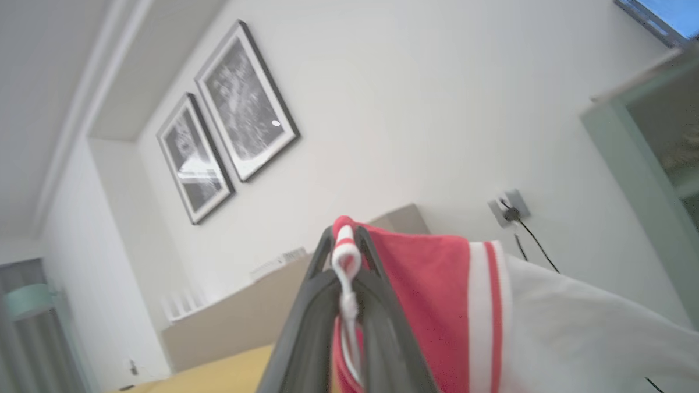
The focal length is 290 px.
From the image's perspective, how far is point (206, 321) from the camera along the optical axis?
1220 millimetres

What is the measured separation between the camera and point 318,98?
1062mm

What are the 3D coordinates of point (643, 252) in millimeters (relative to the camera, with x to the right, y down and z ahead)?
(688, 131, 631)

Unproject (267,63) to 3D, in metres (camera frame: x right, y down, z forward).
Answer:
(-0.335, -0.544, 1.177)

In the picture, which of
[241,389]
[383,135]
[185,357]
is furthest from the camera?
[185,357]

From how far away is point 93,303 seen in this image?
1921mm

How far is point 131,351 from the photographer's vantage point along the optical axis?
165.5cm

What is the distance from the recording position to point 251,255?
1326mm

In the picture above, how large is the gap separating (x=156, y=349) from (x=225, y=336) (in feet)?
2.24

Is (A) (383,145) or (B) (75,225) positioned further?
(B) (75,225)

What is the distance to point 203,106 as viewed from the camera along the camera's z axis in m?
1.41

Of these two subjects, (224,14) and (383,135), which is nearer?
(383,135)

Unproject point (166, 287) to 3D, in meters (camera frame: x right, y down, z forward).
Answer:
(-1.050, 0.521, 1.563)

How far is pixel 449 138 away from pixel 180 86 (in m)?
1.42

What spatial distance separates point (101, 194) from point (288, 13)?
152.5cm

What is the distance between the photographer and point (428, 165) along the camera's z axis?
87.5cm

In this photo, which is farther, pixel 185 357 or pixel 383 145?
pixel 185 357

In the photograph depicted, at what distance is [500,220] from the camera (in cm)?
77.8

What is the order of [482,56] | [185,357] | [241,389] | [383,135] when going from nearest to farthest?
[241,389], [482,56], [383,135], [185,357]

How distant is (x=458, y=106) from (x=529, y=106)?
176 millimetres

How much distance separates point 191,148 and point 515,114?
4.741ft

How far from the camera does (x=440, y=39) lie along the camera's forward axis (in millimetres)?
829

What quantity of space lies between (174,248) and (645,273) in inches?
81.60
